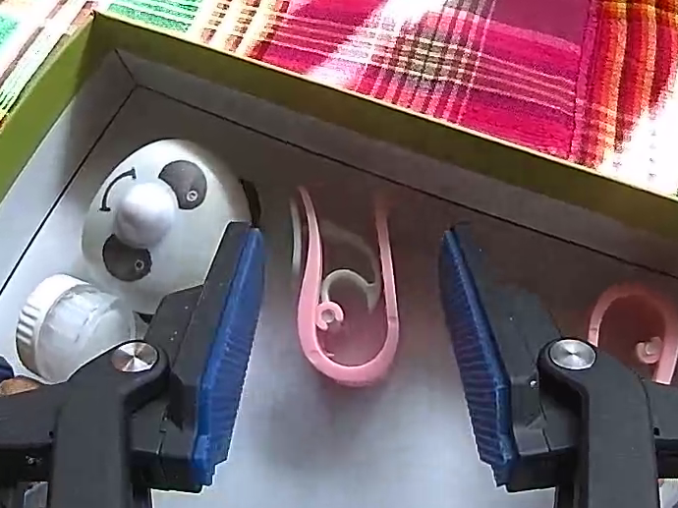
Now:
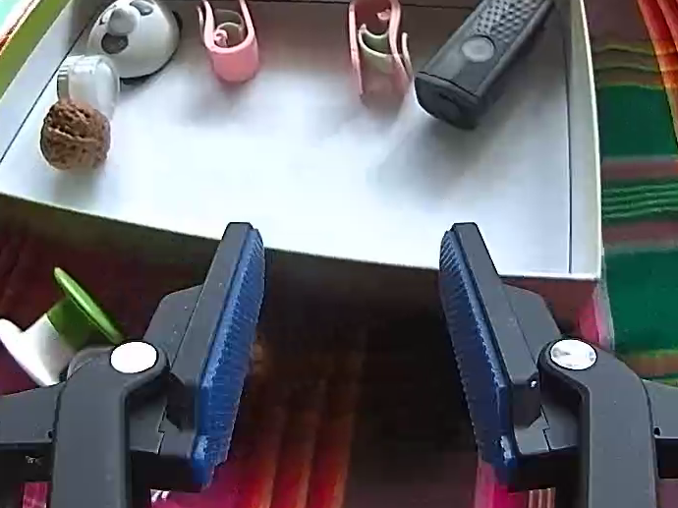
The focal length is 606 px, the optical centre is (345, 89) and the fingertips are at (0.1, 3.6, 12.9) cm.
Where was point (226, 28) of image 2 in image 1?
[343, 289]
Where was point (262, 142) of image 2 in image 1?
out of view
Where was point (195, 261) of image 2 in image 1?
out of view
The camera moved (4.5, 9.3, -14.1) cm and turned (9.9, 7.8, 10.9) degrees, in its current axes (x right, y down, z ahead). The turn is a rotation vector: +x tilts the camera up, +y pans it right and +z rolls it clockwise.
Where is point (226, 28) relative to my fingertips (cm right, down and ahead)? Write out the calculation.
Match in image 1: (343, 289)
Lens distortion: small
Without the rotation = (343, 289) rotated by (-9.9, -7.8, -10.9) degrees = (309, 419)
Disparity in y = 419 - 28 = 391 px
Pixels from centre = 419 - 89 = 330 px
Depth = (focal length × move down - pixels from centre × move ahead) / disparity = (606 × 9.3 - 330 × (-14.1)) / 391 = (5635.8 - (-4653)) / 391 = 10288.8 / 391 = 26.3 cm
Right of the camera = (x - centre x) × depth / focal length = (226 - 345) × 26.3 / 606 = -5.2 cm
Down from the camera = (y - centre y) × depth / focal length = (28 - 89) × 26.3 / 606 = -2.6 cm
From the fingertips = (right, down, depth) - fingertips = (-5.2, -2.6, 26.3) - (0.1, 3.6, 12.9) = (-5.3, -6.2, 13.4) cm
Is that point where the fingertips would close? no
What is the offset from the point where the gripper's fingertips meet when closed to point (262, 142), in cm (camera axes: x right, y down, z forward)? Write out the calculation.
Match in image 1: out of view, so can't triangulate
Estimated depth ≈ 23.1 cm
Right of the camera = (x - centre x) × depth / focal length = (262 - 345) × 23.1 / 606 = -3.2 cm
Down from the camera = (y - centre y) × depth / focal length = (142 - 89) × 23.1 / 606 = 2.0 cm
From the fingertips = (right, down, depth) - fingertips = (-3.2, 2.0, 23.1) - (0.1, 3.6, 12.9) = (-3.3, -1.6, 10.2) cm
Is that point where the fingertips would close? no
